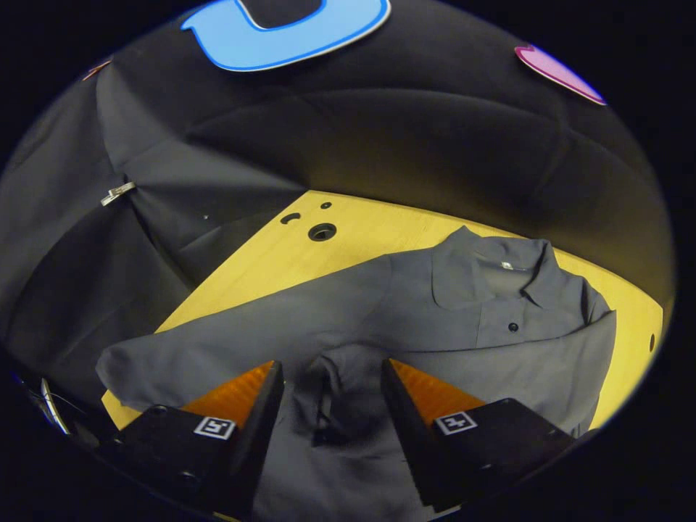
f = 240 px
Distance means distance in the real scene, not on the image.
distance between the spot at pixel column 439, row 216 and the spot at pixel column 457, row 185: 9cm
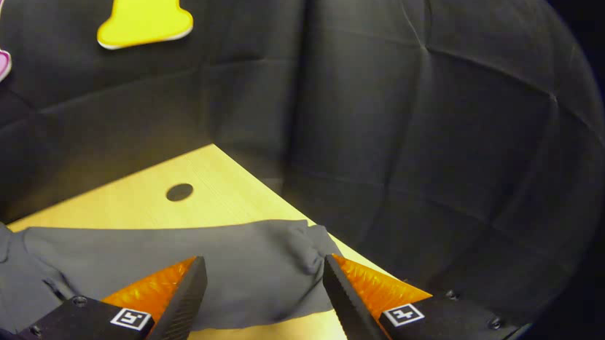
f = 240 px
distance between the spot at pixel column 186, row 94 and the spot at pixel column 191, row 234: 31cm
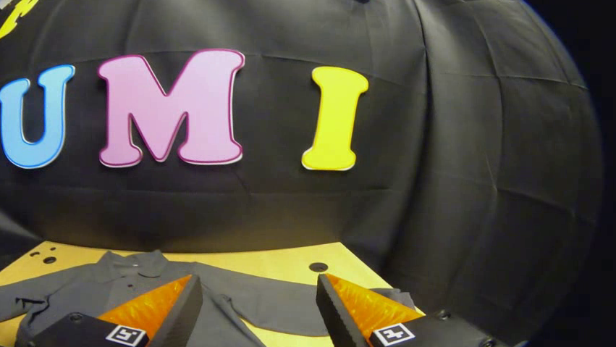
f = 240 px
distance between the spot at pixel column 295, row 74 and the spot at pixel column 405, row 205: 61cm
